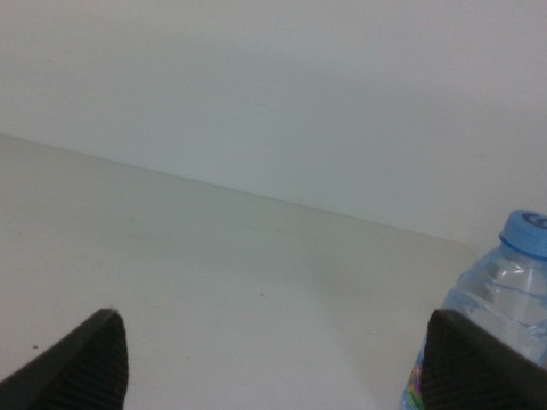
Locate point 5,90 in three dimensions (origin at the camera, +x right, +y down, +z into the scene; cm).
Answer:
(-34.4, -14.7, 65.0)

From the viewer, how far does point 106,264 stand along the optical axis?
452mm

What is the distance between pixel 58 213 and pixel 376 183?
36.6cm

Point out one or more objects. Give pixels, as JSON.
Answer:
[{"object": "small blue-capped water bottle", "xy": [498, 308]}]

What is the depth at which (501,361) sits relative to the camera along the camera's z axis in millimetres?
91

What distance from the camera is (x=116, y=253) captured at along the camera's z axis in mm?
471

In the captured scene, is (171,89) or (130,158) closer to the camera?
(171,89)

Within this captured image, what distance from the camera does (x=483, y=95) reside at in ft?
1.903

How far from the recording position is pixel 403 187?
0.636 meters

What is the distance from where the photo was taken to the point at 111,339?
10.4 cm

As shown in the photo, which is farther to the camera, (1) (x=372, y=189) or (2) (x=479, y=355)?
(1) (x=372, y=189)

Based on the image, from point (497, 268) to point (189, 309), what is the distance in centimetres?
23.8

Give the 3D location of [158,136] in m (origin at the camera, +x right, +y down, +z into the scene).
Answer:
(-0.145, -0.087, 0.649)

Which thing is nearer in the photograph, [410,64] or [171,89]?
[410,64]

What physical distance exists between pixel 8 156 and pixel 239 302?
0.362 metres

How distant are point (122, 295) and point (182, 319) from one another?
5.5cm

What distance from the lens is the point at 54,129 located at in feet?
2.177

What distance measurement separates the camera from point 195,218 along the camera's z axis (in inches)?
22.50
